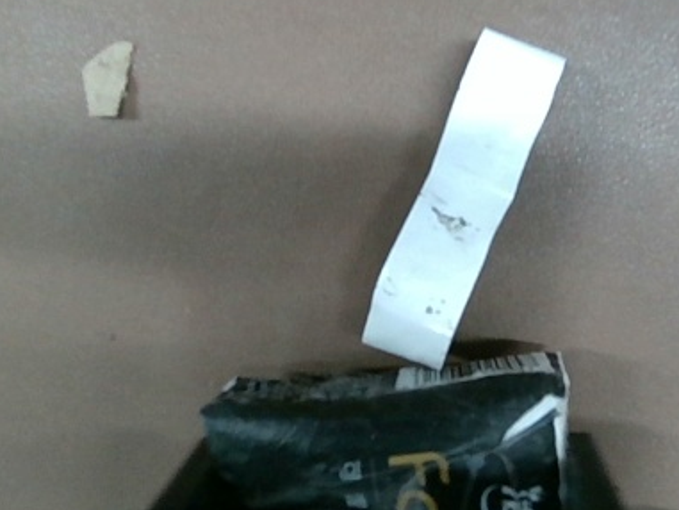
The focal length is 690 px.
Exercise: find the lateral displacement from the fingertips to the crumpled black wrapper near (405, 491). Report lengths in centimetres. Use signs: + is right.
0.3

